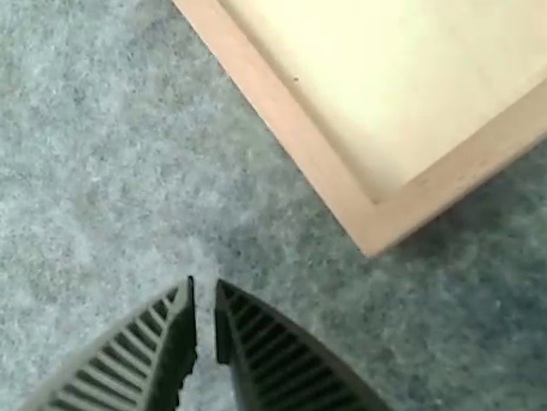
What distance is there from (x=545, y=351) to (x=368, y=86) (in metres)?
0.07

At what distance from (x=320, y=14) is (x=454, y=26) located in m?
0.03

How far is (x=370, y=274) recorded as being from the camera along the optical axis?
12.1cm

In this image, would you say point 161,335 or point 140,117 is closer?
point 161,335

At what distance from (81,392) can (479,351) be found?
7.8cm

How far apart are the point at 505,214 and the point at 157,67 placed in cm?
8.8

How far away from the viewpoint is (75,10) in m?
0.14

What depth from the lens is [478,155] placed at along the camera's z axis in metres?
0.11

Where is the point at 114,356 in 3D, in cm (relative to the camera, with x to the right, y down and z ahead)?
(-2.9, 2.7, 9.5)

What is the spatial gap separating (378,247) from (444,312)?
0.02m

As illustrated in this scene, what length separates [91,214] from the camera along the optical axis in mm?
138

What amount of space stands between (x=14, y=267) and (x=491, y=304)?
11.8cm

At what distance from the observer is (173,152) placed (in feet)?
0.44

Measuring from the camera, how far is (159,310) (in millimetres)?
111

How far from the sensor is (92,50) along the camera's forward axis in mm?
141

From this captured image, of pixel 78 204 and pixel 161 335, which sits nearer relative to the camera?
pixel 161 335

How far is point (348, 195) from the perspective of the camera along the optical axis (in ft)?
0.40

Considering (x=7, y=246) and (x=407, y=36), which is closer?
(x=407, y=36)

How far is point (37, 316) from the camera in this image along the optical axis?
0.458 ft

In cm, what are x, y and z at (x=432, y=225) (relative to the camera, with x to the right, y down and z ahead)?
(3.4, 0.4, 11.8)

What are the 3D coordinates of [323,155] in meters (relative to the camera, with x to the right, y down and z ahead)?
(0.011, -0.011, 0.123)
